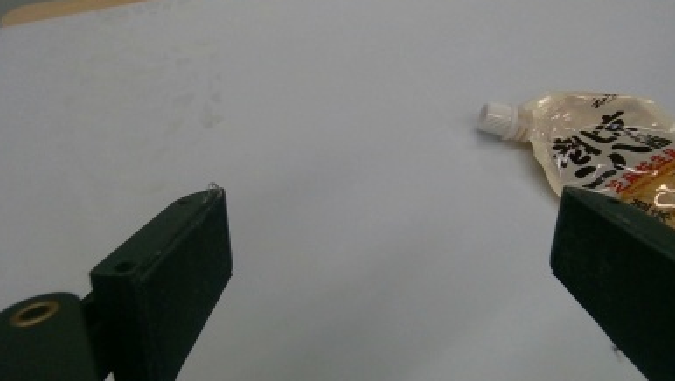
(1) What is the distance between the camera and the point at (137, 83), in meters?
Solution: Roughly 0.259 meters.
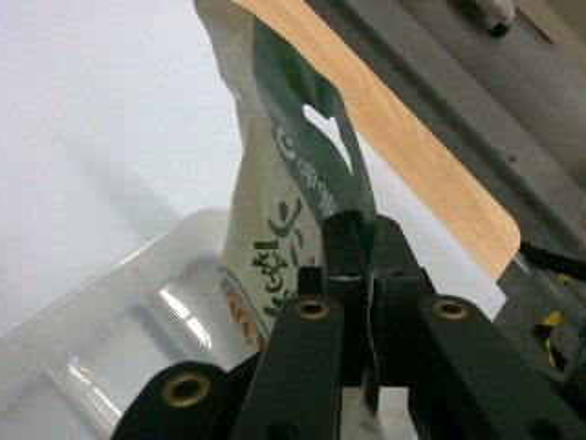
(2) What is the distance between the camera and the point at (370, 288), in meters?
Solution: Roughly 0.080 meters.
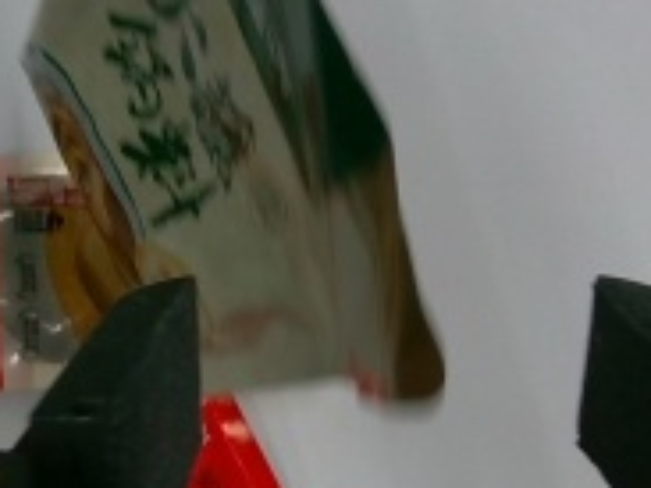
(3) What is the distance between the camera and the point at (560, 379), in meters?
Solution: Roughly 0.311 meters.
